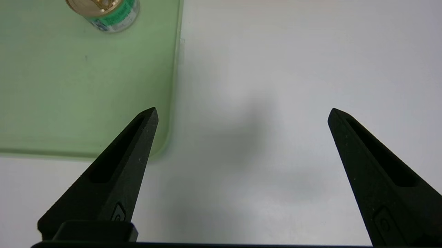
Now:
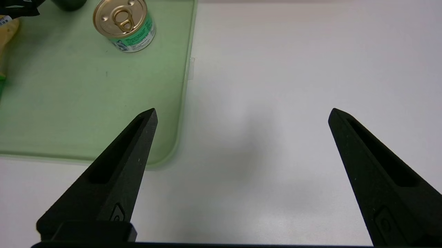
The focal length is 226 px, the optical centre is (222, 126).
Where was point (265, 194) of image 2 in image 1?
[263, 188]
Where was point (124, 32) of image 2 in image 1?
[102, 9]
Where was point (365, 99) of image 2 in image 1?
[370, 85]
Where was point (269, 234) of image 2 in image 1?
[267, 229]
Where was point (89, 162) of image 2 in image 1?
[75, 158]
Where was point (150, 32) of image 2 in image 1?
[132, 9]
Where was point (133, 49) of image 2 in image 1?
[114, 29]
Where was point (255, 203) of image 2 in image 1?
[252, 198]
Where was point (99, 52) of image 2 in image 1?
[76, 33]
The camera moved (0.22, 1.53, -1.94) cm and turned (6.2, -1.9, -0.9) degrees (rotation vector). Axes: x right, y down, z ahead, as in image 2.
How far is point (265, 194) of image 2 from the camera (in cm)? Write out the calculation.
Same point in image 1: (263, 188)
Lens distortion: small
With the camera's turn undone = (263, 188) rotated by (-6.2, 1.9, 0.9) degrees = (271, 216)
Parallax in y = 216 - 194 = 22 px
Pixels from centre = 216 - 126 = 90 px
Depth = (focal length * move down - pixels from centre * move ahead) / parallax = (226 * 1.53 - 90 * (-1.94)) / 22 = (345.78 - (-174.6)) / 22 = 520.38 / 22 = 23.7 cm
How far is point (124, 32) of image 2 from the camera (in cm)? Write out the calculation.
Same point in image 1: (102, 9)
Lens distortion: small
With the camera's turn undone = (102, 9) rotated by (-6.2, 1.9, 0.9) degrees = (118, 38)
Parallax in x = 118 - 124 = -6 px, too small to triangulate
Depth by eye ~ 26.0 cm
